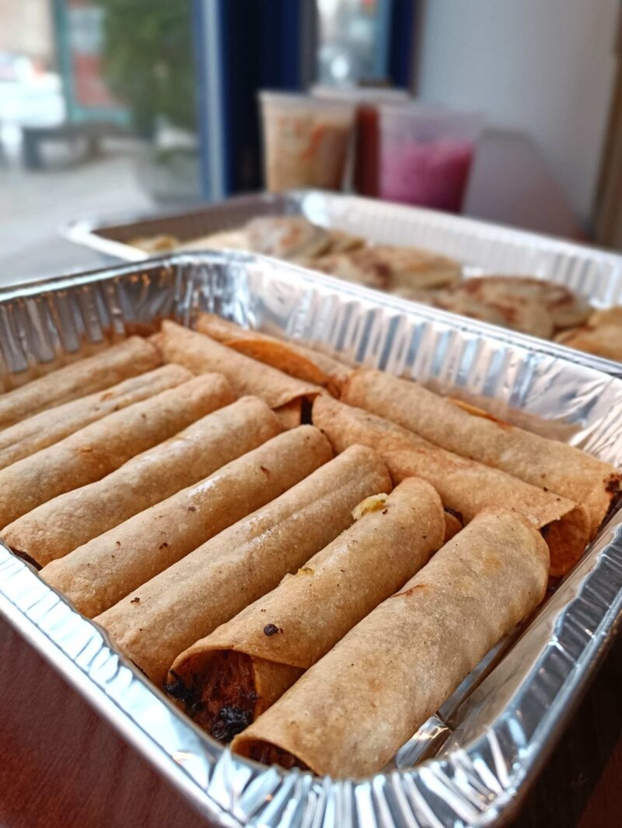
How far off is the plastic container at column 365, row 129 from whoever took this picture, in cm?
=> 98 cm
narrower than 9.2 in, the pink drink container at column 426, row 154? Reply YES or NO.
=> YES
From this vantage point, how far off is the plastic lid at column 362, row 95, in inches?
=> 40 in
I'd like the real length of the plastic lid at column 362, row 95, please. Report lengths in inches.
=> 4 in
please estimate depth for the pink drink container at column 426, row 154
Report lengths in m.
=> 0.94 m
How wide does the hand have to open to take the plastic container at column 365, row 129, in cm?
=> 10 cm
